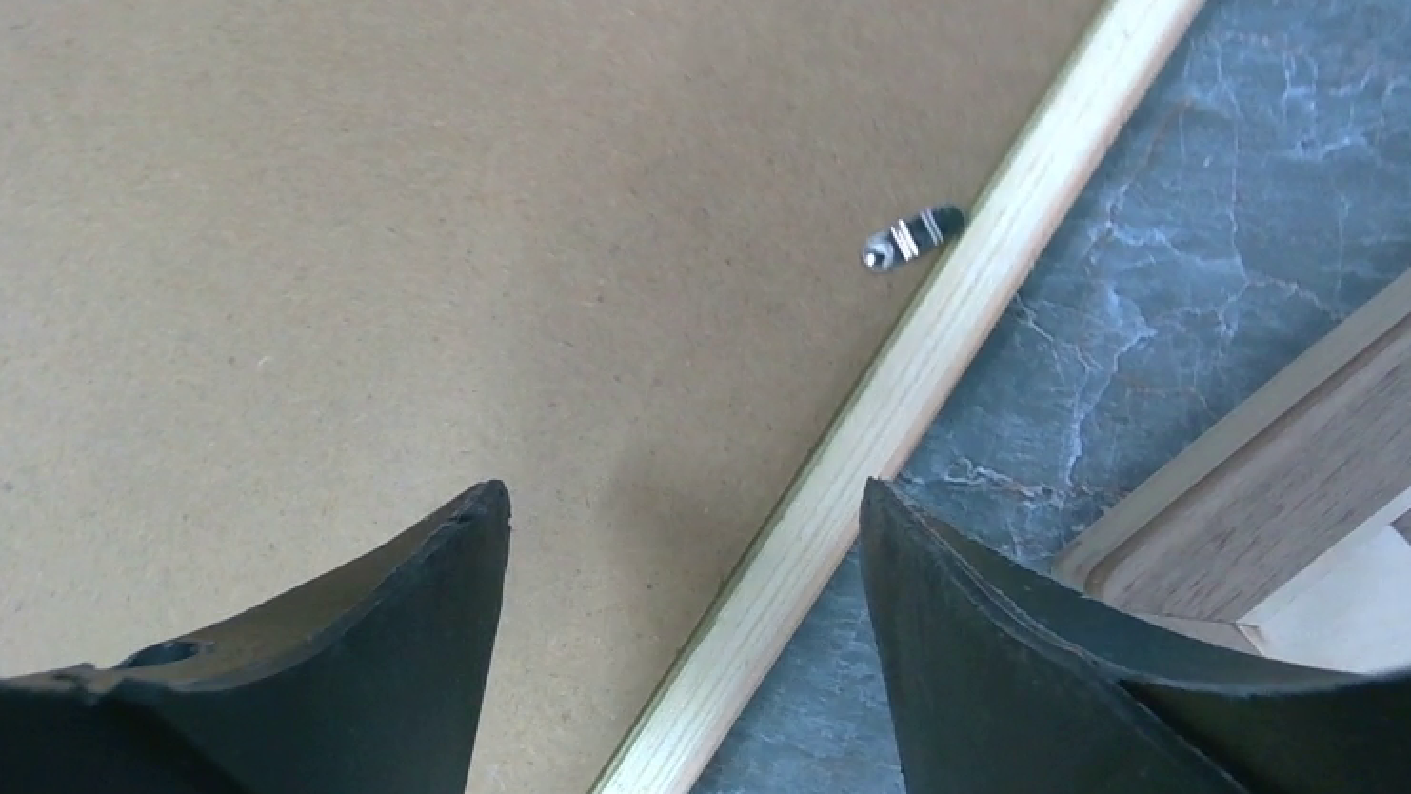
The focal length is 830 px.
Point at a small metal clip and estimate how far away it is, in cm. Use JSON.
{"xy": [926, 229], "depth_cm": 18.6}
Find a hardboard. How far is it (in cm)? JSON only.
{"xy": [381, 223], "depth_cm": 20.3}
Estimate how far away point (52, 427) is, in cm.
21.3
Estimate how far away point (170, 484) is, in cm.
20.8
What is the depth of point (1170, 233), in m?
0.183
